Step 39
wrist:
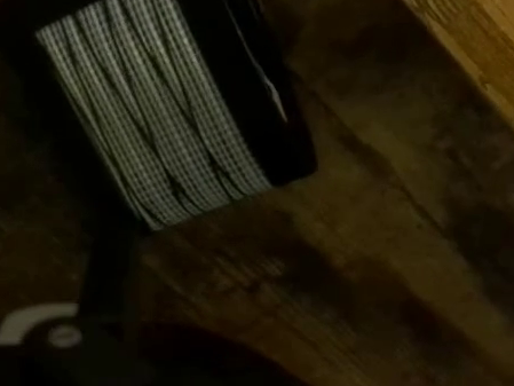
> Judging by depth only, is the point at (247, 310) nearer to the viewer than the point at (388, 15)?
no
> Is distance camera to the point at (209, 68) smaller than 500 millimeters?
yes
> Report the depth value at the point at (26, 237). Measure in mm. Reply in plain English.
I'd estimate 375 millimeters.
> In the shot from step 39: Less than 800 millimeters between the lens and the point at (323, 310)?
yes
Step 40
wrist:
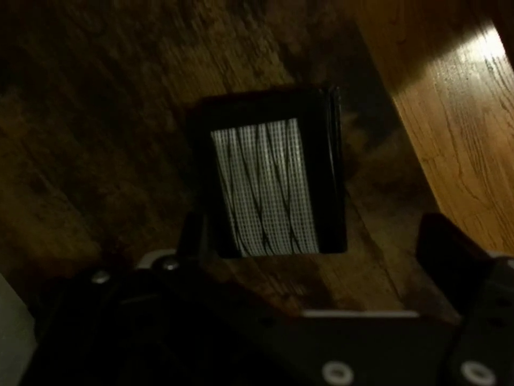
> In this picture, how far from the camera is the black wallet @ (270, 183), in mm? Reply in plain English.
251 millimeters.
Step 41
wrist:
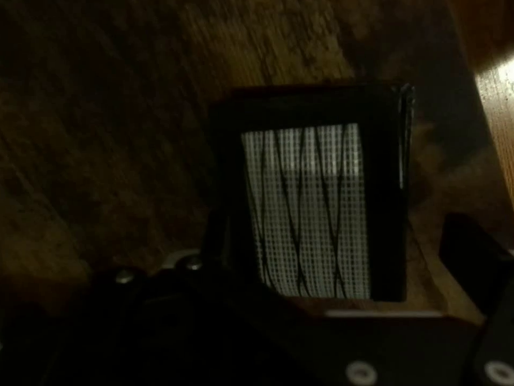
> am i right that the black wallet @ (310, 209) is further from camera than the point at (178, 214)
no
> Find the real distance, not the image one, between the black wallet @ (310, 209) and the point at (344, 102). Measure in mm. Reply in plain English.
Best guess: 52 millimeters.
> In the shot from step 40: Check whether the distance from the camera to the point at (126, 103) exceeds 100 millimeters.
yes
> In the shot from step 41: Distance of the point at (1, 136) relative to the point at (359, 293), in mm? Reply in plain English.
Approximately 226 millimeters.
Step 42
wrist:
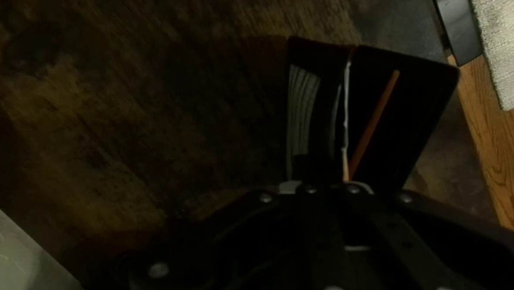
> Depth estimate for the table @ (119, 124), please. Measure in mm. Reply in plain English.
That's 235 millimeters.
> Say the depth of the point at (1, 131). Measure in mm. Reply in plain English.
That's 229 millimeters.
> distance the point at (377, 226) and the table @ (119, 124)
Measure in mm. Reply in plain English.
Around 199 millimeters, point to point.
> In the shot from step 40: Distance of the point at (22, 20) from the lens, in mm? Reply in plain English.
Roughly 261 millimeters.
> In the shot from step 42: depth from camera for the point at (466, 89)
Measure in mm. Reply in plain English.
Maybe 1069 millimeters.
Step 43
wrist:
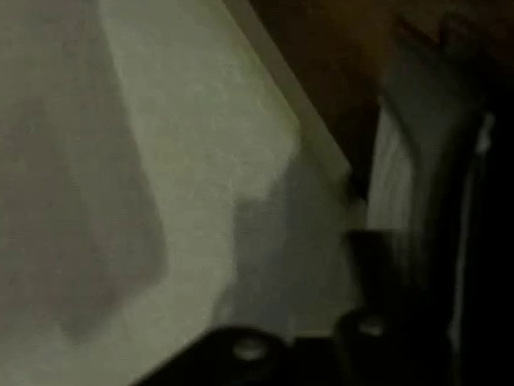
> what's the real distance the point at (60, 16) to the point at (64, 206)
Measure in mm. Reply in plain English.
roughly 98 millimeters
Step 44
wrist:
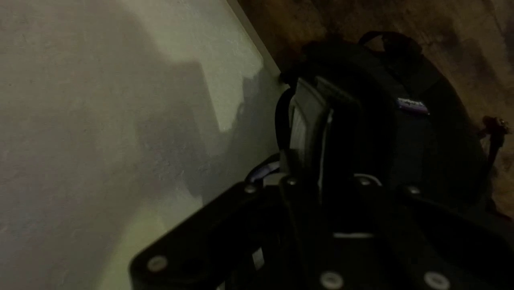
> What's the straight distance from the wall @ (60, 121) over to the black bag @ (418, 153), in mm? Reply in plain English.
It's about 317 millimeters.
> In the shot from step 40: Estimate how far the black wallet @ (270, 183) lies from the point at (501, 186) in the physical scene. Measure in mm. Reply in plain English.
Best guess: 1005 millimeters.
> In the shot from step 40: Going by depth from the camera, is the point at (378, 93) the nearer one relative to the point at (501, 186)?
yes
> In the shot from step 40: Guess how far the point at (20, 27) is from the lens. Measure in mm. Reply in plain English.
About 263 millimeters from the camera.
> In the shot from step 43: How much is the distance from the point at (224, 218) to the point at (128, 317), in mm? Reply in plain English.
Around 101 millimeters, point to point.
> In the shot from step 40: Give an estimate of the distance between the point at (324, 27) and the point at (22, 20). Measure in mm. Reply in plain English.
~201 millimeters
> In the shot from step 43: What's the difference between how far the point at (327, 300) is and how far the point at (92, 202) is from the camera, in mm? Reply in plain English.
by 121 millimeters
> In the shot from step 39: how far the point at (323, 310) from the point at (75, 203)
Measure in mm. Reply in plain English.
They're about 122 millimeters apart.
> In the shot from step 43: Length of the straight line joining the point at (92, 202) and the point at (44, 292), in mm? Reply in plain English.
It comes to 54 millimeters.
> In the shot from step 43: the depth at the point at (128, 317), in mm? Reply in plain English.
Approximately 348 millimeters.
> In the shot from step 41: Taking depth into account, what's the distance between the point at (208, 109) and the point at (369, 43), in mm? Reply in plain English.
They're about 84 millimeters apart.
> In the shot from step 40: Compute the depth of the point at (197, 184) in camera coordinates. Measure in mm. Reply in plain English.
289 millimeters from the camera.
